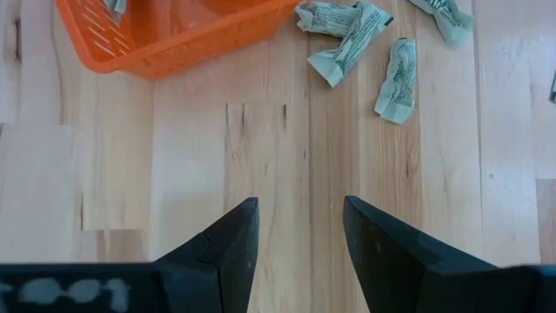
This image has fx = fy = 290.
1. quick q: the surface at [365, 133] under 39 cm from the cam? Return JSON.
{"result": true}
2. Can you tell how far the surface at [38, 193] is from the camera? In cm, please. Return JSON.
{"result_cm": 16.5}
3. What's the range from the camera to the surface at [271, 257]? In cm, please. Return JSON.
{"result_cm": 17.7}
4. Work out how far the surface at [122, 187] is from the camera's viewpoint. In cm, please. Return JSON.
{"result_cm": 17.1}
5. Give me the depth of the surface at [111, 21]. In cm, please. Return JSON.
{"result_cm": 15.7}
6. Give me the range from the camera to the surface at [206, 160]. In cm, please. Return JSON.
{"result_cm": 17.8}
